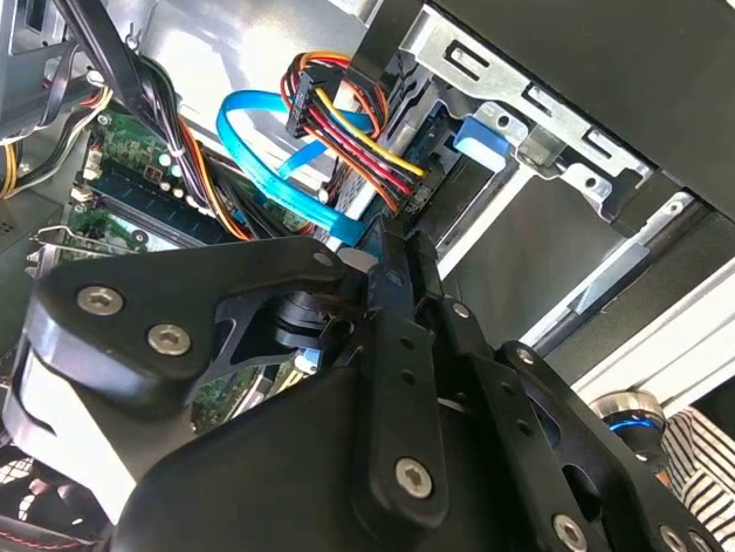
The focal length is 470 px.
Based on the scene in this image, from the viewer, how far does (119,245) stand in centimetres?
33.8

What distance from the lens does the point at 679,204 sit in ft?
0.461

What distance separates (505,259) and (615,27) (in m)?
0.160

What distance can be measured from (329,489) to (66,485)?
343 millimetres

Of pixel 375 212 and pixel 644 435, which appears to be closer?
pixel 375 212

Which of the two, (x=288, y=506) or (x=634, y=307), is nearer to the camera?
(x=288, y=506)

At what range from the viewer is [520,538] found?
0.225 ft

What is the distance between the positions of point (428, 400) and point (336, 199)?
162 mm

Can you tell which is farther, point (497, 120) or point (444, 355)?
point (497, 120)

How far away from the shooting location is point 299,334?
11.5 centimetres

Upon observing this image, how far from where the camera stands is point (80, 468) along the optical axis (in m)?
0.073

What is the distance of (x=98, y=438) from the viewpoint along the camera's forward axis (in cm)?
6.7

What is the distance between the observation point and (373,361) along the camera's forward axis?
0.086 meters

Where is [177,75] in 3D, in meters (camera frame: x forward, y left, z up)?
(0.288, 0.119, 0.126)

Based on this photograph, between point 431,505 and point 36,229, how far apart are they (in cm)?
34.7

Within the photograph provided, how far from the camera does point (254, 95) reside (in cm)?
17.6

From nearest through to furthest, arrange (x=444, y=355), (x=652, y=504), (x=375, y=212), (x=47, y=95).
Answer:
(x=652, y=504) → (x=444, y=355) → (x=375, y=212) → (x=47, y=95)

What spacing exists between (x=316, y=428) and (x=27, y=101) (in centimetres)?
22.9

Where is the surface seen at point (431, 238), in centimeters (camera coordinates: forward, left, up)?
(17.0, -2.3, 1.4)

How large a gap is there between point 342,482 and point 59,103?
241 millimetres

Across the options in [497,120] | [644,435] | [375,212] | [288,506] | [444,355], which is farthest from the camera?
[644,435]

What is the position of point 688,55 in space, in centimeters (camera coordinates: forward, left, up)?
(11.3, -7.9, 5.4)

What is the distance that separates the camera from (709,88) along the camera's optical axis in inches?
4.58
